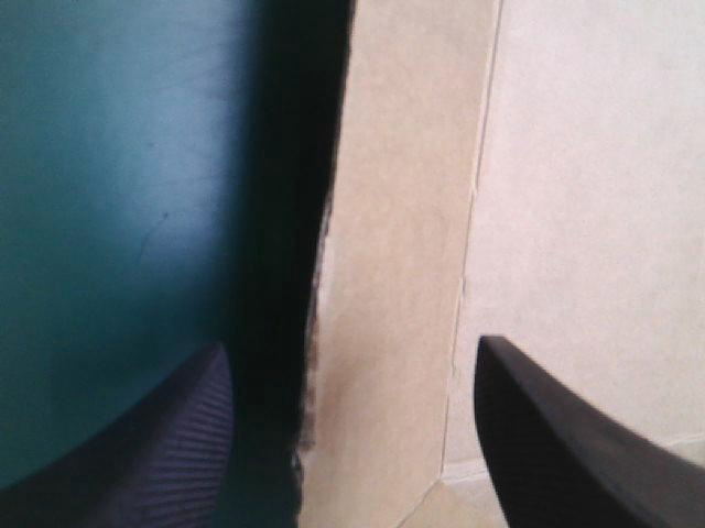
Input: Camera-to-pixel [96, 136] range in meters? Round it.
Output: Depth: 0.16m.
Input: What is the true 3D distance from pixel [600, 119] to pixel [679, 404] in meters? Round it.
Output: Straight line: 0.16m.
Input: distance from pixel [619, 457] to pixel [96, 136] in meters? Round it.
Output: Looks like 0.15m.
